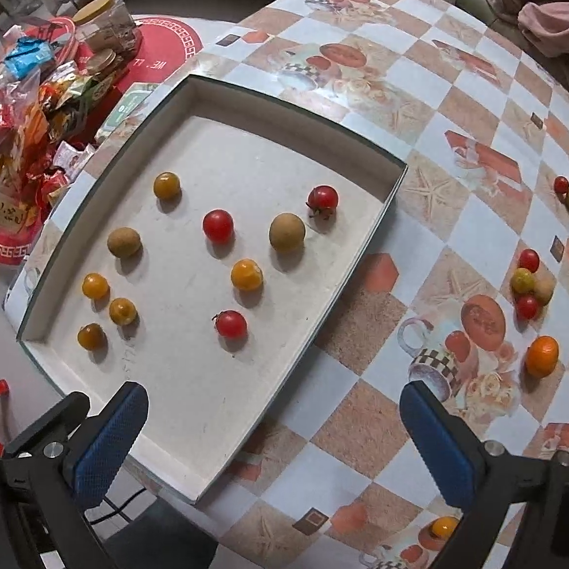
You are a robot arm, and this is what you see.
To put a marker next to the glossy red tomato at (322,199) on the side farthest from the red cherry tomato at (219,224), should it go on the left or right of the glossy red tomato at (322,199) in the photo?
Answer:
right
Would it be a mistake to describe the red cherry tomato at (219,224) as being to the left of the glossy red tomato at (322,199) in this photo?
Answer:
no
